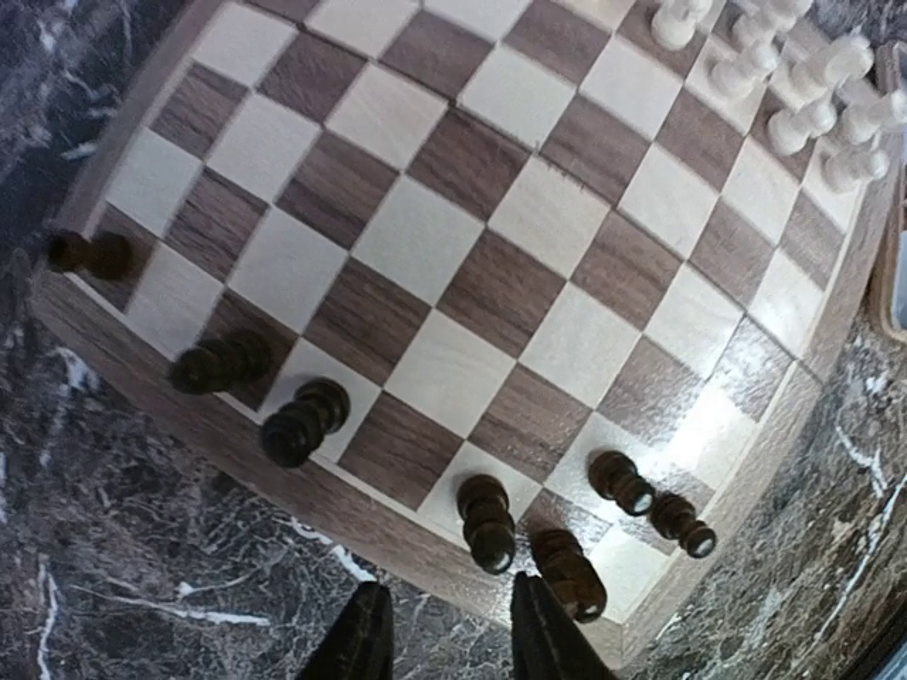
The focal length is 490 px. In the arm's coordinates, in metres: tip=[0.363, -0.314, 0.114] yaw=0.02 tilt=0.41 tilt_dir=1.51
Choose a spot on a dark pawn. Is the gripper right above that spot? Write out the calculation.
Dark pawn: pixel (489, 534)
Spot straight below the gripper: (445, 505)
Error right in the picture ~ 0.011 m
Error up in the picture ~ 0.004 m
Picture right, in the arm's axes = (cos(yaw), sin(yaw)) = (cos(0.02), sin(0.02)) = (1.000, 0.020)
Picture up, in the arm's axes = (-sin(yaw), cos(yaw)) = (-0.020, 1.000)
Move = error right * picture right + error up * picture up = 0.011 * (1.000, 0.020) + 0.004 * (-0.020, 1.000) = (0.011, 0.004) m
Target = tip + move = (0.363, -0.314) + (0.011, 0.004) = (0.374, -0.310) m
Length of the move = sqrt(0.011**2 + 0.004**2) = 0.012 m
Lined up (within 0.02 m)? 0.012 < 0.02, so yes
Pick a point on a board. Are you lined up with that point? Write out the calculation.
Board: pixel (499, 218)
Spot straight below the gripper: (445, 505)
Error right in the picture ~ 0.019 m
Error up in the picture ~ 0.091 m
Picture right, in the arm's axes = (cos(yaw), sin(yaw)) = (cos(0.02), sin(0.02)) = (1.000, 0.020)
Picture up, in the arm's axes = (-sin(yaw), cos(yaw)) = (-0.020, 1.000)
Move = error right * picture right + error up * picture up = 0.019 * (1.000, 0.020) + 0.091 * (-0.020, 1.000) = (0.017, 0.091) m
Target = tip + move = (0.363, -0.314) + (0.017, 0.091) = (0.380, -0.223) m
Length of the move = sqrt(0.017**2 + 0.091**2) = 0.093 m
Lined up (within 0.02 m)? 0.093 >= 0.02, so no
